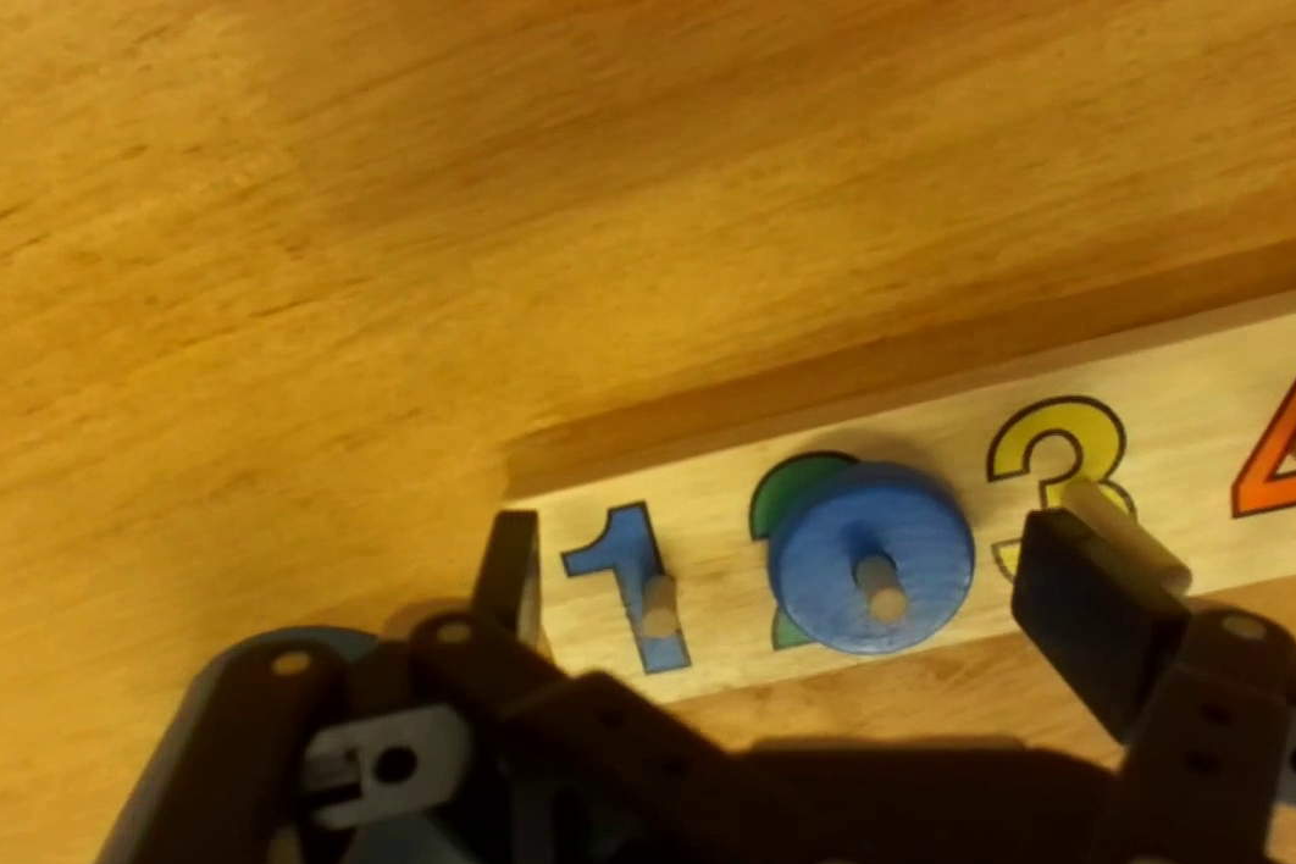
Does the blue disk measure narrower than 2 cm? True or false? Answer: false
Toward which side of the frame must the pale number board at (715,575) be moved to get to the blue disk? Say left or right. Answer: right
